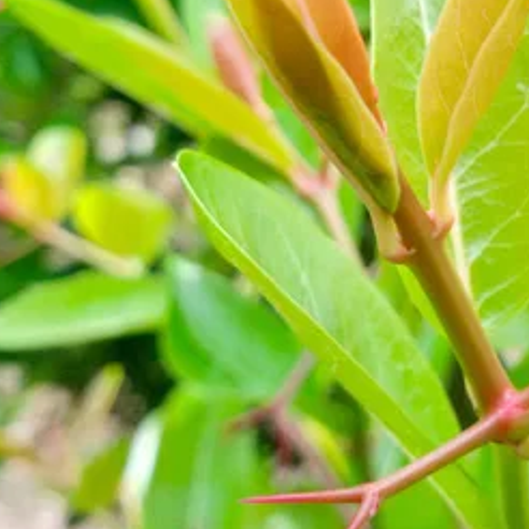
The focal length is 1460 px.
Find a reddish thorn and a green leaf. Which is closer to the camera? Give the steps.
Reddish thorn: at (312, 497), depth ≈ 12.8 cm
Green leaf: at (521, 110), depth ≈ 16.2 cm
Compare the depths: 12.8 < 16.2
Closer to the camera: reddish thorn
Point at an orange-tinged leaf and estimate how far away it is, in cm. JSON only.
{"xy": [482, 22], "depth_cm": 14.0}
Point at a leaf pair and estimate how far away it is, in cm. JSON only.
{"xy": [293, 5], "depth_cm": 13.3}
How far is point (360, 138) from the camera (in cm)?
13.3
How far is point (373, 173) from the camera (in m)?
0.135
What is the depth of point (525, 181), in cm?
16.2
